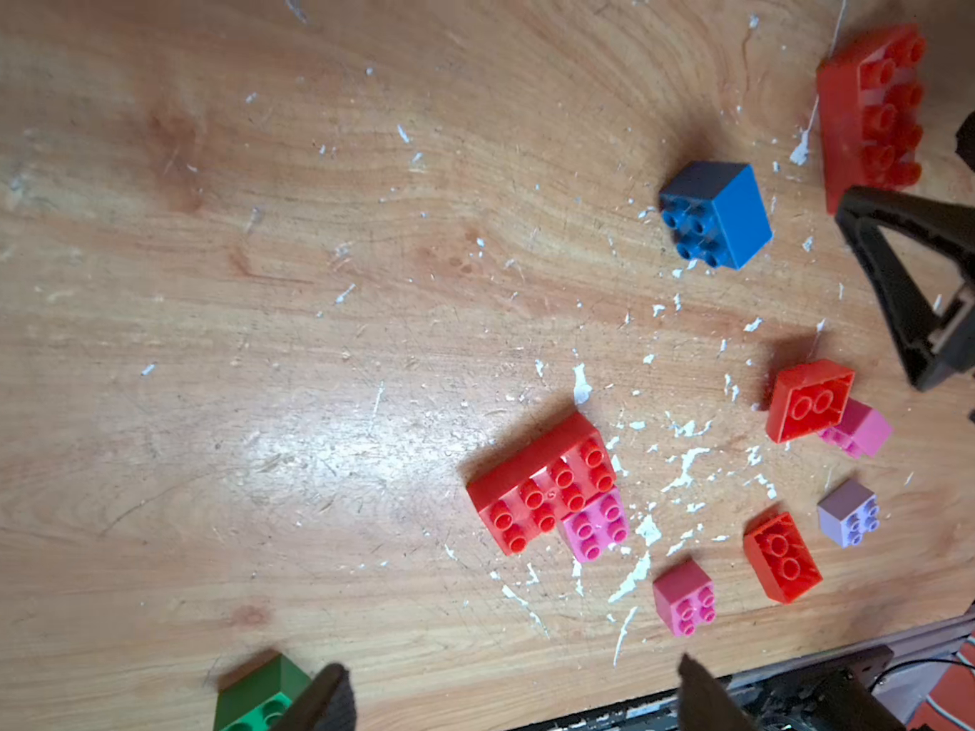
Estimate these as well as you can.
Q1. Seen from the camera, which direction should I sweep my arm to get from the blue brick at pixel x=711, y=197 over to the green brick at pixel x=250, y=705: left or right?
A1. left

Q2. To touch the green brick at pixel x=250, y=705 and then the pink brick at pixel x=597, y=530, should the gripper travel to the left or right?
A2. right

Q3. Suppose the pink brick at pixel x=597, y=530 was the goal and the gripper had been traveling to the right as the camera sees it. Has it stopped short or overshot?
A3. stopped short

Q4. From the point of view of a person staring straight into this camera, is the blue brick at pixel x=711, y=197 toward their right or left?
A4. left

